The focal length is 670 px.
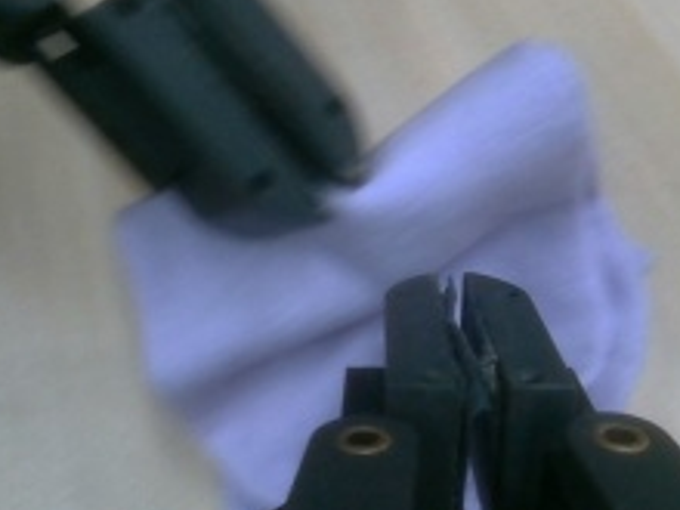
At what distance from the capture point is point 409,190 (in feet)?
0.327

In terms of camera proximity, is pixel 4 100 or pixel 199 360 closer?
pixel 199 360

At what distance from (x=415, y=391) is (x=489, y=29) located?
146 millimetres

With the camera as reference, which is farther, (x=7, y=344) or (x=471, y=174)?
(x=7, y=344)

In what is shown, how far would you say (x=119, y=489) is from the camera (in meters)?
0.141

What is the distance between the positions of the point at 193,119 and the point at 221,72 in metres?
0.014

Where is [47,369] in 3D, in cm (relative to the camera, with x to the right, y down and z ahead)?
(-6.5, 2.6, 15.4)

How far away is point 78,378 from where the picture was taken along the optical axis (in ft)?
0.499

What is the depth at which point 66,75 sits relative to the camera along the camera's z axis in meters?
0.085

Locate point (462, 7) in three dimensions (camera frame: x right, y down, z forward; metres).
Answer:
(0.034, -0.069, 0.188)

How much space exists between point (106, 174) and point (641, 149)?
134mm

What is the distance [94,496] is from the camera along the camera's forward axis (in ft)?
0.461

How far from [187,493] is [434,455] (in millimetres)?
91

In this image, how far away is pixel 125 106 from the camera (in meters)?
0.086

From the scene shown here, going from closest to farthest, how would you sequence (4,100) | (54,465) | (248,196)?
1. (248,196)
2. (54,465)
3. (4,100)

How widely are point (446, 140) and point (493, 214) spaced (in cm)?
1.5

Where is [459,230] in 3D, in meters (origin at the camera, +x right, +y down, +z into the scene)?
(0.019, -0.004, 0.106)

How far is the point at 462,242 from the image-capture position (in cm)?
10.7

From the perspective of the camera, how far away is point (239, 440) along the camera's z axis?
11.7 cm

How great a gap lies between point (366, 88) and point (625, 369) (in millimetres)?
96

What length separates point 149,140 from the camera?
0.089 metres

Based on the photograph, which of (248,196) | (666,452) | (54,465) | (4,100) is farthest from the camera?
(4,100)

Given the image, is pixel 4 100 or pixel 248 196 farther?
pixel 4 100
